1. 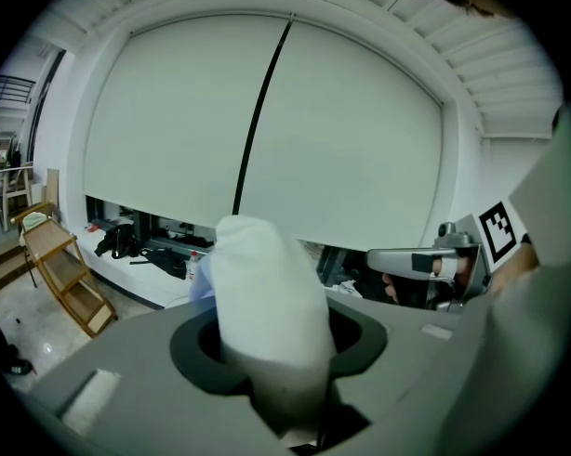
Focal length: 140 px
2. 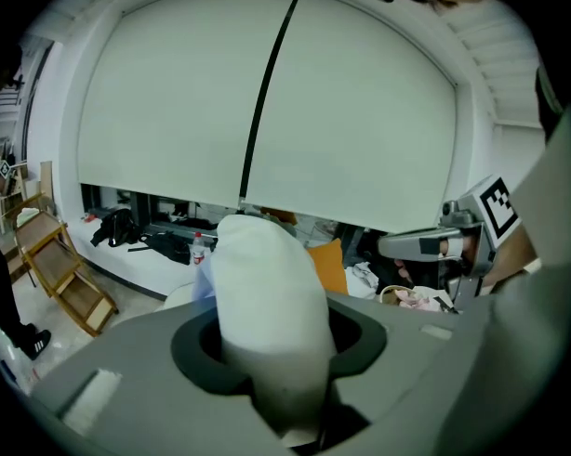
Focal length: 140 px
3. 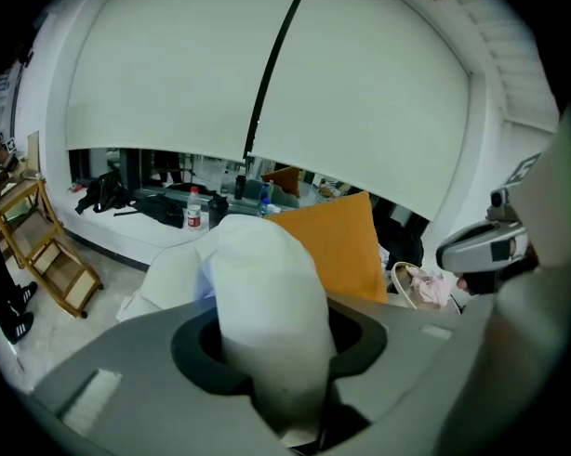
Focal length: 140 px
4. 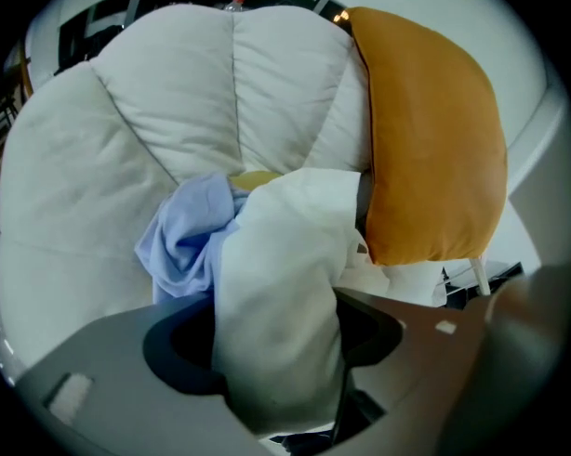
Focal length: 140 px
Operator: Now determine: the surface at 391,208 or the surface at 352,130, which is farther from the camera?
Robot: surface at 352,130
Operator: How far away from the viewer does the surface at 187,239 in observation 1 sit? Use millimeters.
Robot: 1176
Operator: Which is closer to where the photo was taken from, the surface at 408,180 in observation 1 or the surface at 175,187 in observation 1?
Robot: surface at 175,187 in observation 1
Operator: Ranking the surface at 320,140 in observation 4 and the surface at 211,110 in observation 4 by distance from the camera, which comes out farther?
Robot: surface at 320,140 in observation 4
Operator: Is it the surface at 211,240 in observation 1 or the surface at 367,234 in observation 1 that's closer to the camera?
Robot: surface at 367,234 in observation 1
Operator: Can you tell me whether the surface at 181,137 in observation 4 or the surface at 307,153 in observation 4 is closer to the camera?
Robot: surface at 181,137 in observation 4
